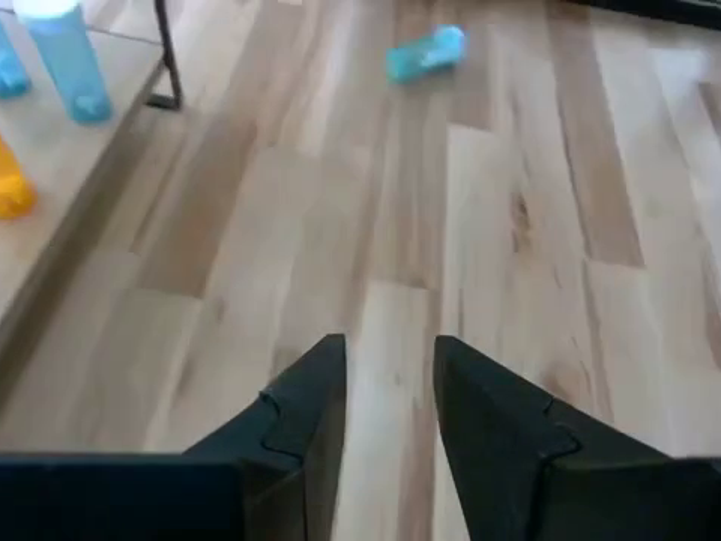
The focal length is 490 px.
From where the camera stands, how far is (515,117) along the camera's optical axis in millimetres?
373

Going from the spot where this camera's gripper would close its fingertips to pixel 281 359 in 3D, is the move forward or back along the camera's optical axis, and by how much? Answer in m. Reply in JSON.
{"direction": "forward", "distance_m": 0.141}

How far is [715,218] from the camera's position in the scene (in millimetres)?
345

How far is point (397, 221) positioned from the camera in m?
0.307

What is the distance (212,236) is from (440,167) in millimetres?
160

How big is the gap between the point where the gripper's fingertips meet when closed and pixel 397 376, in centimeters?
14.9

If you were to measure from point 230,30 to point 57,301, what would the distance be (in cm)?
25.3

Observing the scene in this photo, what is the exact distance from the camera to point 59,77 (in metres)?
0.235

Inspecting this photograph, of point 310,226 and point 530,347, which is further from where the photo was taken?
point 310,226

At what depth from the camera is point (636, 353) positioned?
0.917 ft

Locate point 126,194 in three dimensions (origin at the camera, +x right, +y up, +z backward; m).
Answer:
(-0.141, 0.046, -0.291)

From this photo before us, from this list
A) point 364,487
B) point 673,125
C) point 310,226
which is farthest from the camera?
point 673,125

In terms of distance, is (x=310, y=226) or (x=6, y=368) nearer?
(x=6, y=368)

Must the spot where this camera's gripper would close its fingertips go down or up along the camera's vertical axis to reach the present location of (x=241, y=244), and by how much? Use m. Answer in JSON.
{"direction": "up", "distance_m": 0.035}

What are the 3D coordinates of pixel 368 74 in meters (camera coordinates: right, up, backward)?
(0.006, 0.152, -0.378)

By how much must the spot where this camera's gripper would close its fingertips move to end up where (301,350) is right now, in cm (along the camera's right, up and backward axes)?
(-4.0, -2.2, -14.5)

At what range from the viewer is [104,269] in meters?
0.263

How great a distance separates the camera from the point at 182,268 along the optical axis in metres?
0.270

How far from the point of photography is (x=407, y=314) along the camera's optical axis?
0.896 ft

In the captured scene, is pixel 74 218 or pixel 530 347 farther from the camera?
pixel 530 347

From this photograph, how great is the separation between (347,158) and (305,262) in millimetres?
88

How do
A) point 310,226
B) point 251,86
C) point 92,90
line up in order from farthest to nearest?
point 251,86 → point 310,226 → point 92,90

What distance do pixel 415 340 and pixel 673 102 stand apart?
0.327 m

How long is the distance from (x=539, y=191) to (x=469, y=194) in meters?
0.052

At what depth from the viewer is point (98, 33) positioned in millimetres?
293

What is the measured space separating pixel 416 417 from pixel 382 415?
1.8 centimetres

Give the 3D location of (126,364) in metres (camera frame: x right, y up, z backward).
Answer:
(-0.116, -0.047, -0.238)
